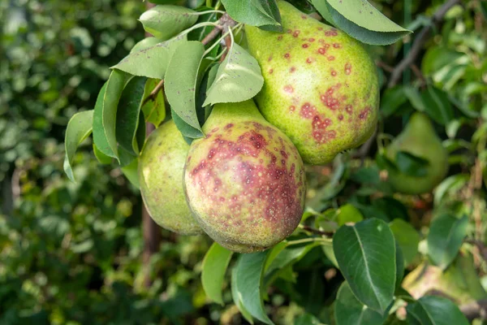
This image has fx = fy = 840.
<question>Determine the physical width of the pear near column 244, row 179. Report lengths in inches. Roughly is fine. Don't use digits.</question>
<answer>three inches</answer>
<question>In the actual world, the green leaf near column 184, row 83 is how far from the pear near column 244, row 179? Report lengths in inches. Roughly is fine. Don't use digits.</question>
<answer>three inches</answer>
